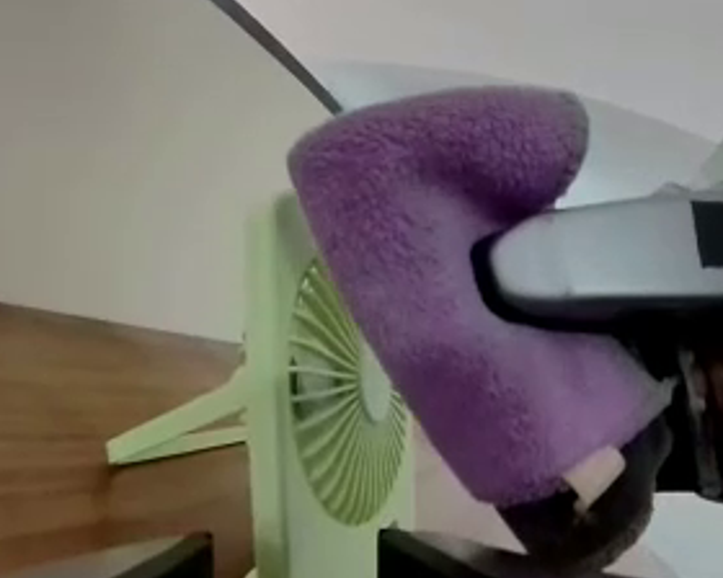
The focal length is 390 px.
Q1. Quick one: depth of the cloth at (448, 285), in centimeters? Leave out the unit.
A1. 11

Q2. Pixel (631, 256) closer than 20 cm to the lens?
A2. Yes.

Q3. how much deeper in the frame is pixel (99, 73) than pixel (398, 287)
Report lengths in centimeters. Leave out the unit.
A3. 9

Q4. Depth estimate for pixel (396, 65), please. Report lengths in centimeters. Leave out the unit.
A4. 263

